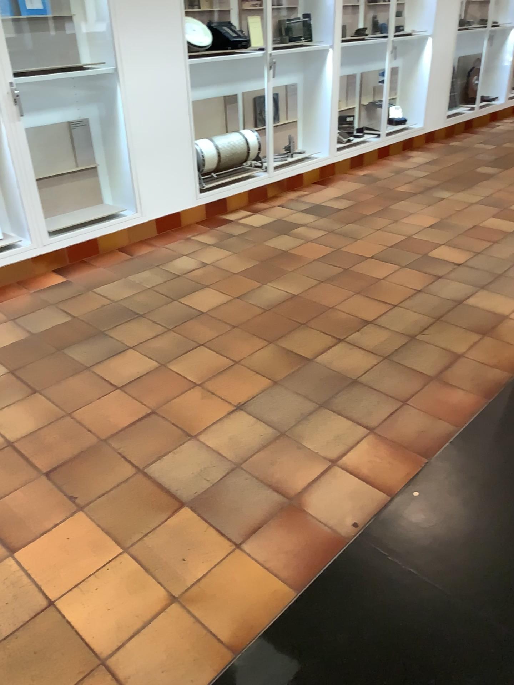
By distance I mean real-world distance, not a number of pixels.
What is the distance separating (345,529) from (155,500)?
0.65 m

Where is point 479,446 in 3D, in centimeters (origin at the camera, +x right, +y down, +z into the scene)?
(85, 42, 216)

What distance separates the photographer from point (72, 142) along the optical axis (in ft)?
13.3

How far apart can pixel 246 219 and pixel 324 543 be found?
3.23 meters

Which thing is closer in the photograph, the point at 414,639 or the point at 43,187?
the point at 414,639

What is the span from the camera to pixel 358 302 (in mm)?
3229

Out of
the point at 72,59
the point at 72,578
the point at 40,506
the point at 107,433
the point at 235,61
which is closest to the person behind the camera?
the point at 72,578

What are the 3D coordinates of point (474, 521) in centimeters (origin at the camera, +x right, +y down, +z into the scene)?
(70, 60, 184)

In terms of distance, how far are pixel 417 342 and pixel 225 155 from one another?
2668 mm

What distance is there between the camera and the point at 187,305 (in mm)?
3260

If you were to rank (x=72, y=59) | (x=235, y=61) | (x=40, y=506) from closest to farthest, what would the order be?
1. (x=40, y=506)
2. (x=72, y=59)
3. (x=235, y=61)

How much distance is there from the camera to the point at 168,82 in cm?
404

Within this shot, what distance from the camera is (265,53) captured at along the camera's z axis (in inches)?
183

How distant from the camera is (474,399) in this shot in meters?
2.42

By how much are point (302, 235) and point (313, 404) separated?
6.89 ft

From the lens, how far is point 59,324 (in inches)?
122

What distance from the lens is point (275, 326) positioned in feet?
9.86

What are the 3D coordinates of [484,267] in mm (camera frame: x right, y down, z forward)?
(1457, -430, 3625)

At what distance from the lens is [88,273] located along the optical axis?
12.2 ft

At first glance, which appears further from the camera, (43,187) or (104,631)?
(43,187)

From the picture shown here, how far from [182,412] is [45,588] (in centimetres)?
90

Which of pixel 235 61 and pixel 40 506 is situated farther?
pixel 235 61

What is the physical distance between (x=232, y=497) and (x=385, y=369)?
1.04m
